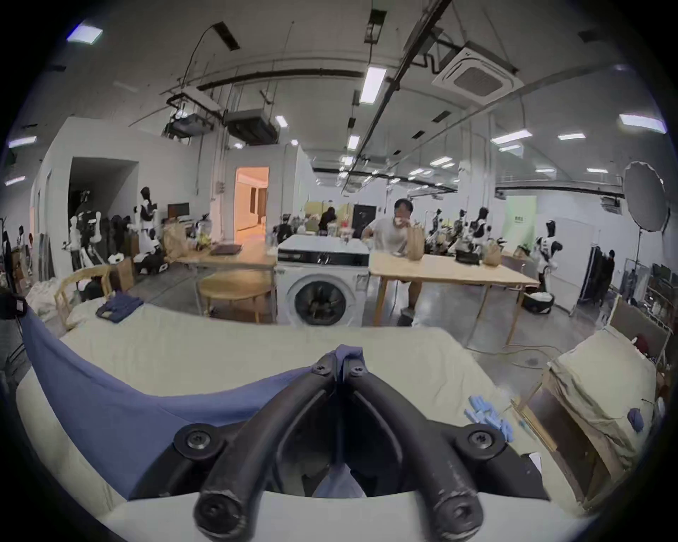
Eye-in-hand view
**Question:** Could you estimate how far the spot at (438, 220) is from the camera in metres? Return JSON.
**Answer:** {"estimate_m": 5.68}

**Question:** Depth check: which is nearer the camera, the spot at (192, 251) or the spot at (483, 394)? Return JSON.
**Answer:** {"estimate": "spot at (483, 394)"}

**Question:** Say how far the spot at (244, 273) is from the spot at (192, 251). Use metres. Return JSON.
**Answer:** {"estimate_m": 0.61}

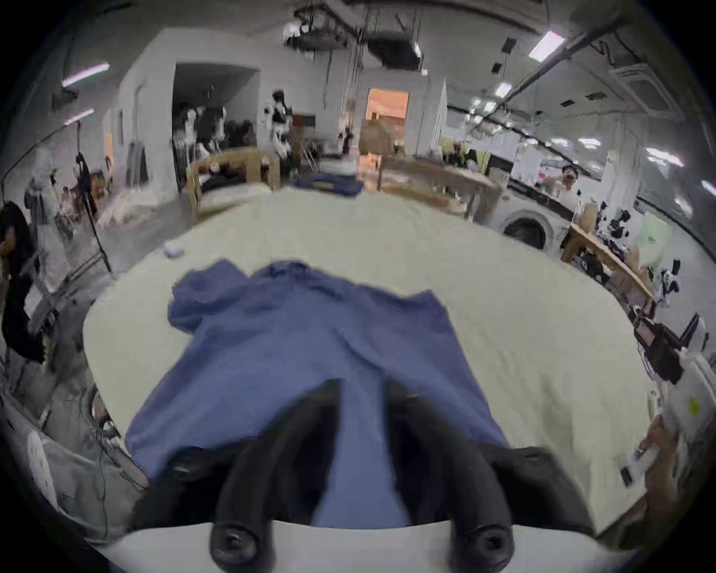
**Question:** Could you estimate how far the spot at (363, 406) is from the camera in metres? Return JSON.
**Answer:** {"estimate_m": 0.21}

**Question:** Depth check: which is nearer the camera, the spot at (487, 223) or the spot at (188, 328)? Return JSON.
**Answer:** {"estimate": "spot at (188, 328)"}

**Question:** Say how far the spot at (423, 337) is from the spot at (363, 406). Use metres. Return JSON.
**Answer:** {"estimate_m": 0.15}

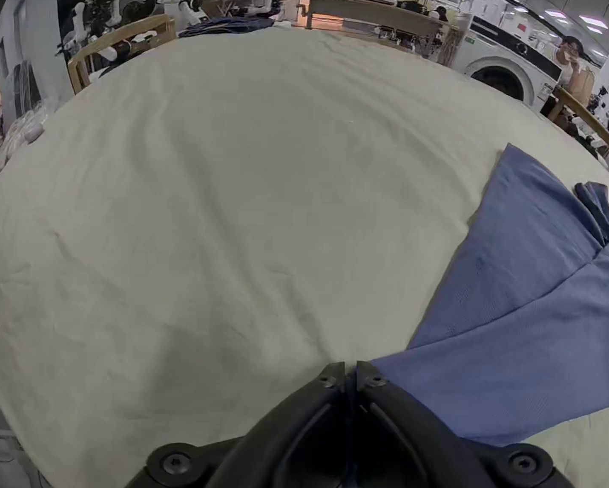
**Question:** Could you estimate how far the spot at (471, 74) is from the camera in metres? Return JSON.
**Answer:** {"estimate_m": 0.85}

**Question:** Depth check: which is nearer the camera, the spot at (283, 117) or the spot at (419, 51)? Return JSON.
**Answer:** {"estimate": "spot at (283, 117)"}

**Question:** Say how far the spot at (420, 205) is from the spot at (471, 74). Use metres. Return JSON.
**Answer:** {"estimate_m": 1.33}

